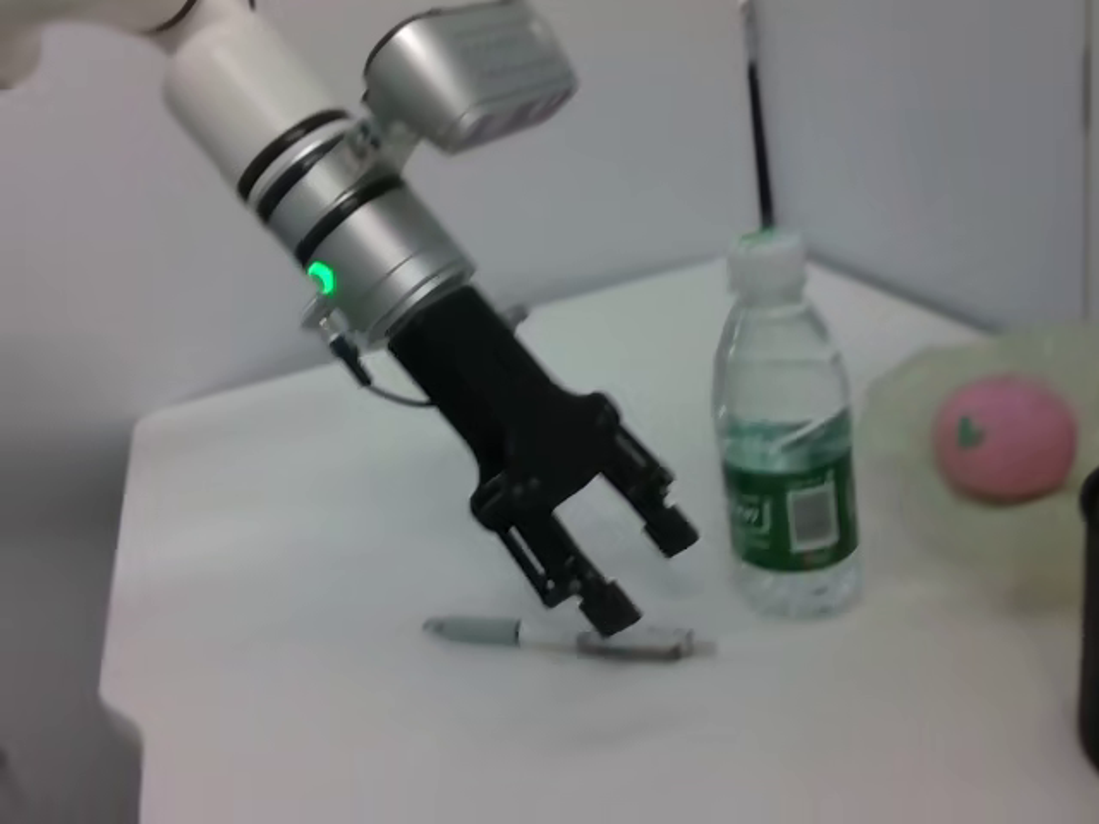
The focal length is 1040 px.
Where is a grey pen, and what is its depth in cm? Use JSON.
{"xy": [649, 644], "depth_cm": 48.0}
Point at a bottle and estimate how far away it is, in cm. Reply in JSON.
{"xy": [780, 378], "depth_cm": 43.6}
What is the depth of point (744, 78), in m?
0.944
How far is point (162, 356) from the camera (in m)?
0.887
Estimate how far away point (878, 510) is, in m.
0.558
